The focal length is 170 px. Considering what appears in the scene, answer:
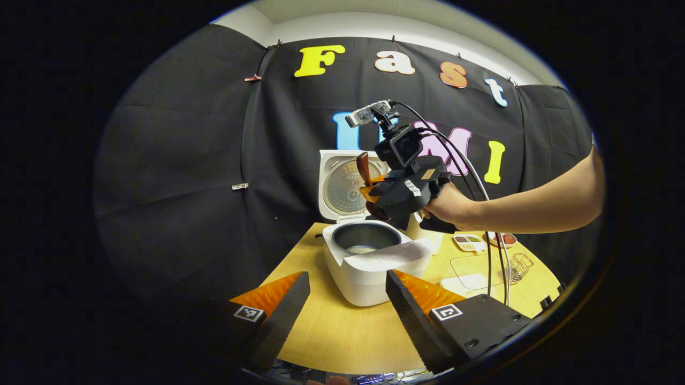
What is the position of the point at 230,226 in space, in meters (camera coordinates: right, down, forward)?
(-0.613, 0.190, 0.771)

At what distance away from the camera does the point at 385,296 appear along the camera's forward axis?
0.339 m

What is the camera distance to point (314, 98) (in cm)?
76.1

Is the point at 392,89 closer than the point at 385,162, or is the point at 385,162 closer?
the point at 385,162

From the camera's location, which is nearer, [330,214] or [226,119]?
[330,214]

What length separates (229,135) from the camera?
69.6 cm

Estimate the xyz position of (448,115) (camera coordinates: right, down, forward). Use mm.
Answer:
(563, -495, 699)

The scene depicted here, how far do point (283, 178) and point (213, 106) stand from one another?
602 millimetres

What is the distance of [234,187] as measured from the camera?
0.781 meters

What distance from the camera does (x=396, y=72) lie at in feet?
2.191

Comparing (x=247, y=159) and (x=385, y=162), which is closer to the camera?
(x=385, y=162)

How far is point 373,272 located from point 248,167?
0.873m

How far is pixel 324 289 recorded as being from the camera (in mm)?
422

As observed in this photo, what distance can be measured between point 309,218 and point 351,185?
0.505m

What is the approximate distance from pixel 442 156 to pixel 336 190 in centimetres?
63.3

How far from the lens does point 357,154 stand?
0.465 meters

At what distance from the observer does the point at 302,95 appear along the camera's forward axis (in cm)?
76.1

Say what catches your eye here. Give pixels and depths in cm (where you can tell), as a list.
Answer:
- bare forearm [535,206]
- small divided dish [467,241]: 62.5 cm
- brown wooden spoon [363,165]
- wire holder [518,267]
- table [332,331]
- plate [511,241]
